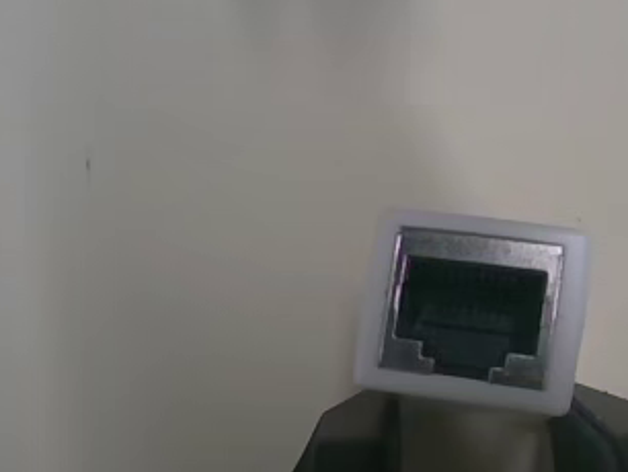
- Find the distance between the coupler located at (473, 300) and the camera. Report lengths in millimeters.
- It's about 82 mm away.
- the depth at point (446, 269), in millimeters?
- Roughly 82 mm.
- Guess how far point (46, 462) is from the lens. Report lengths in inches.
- Point (46, 462) sits about 4 in away.
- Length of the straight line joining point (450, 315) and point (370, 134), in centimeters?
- Around 4 cm.
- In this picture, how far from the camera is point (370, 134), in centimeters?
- Approximately 11 cm.
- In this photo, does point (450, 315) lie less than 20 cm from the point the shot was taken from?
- Yes
